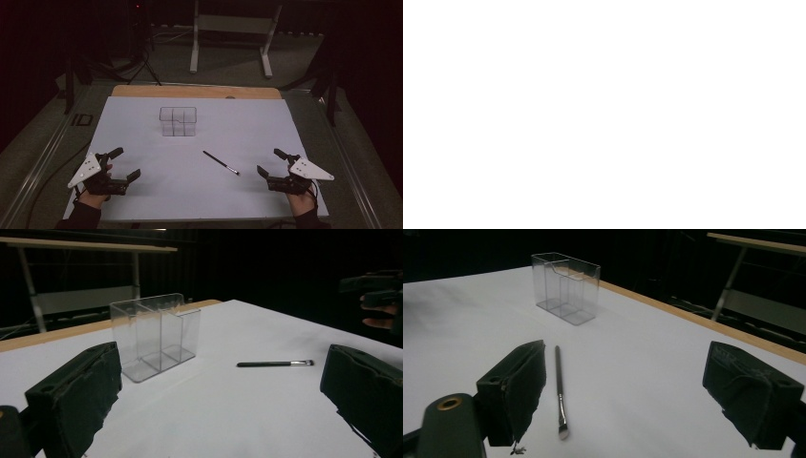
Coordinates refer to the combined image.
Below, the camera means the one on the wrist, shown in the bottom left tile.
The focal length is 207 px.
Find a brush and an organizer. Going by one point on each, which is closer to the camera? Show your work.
Brush: pixel (276, 363), depth ≈ 37.2 cm
Organizer: pixel (154, 335), depth ≈ 28.1 cm
Comparison: 28.1 < 37.2
Answer: organizer
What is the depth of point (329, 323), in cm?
68.0
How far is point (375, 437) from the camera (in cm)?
7.1
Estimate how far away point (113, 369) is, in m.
0.085
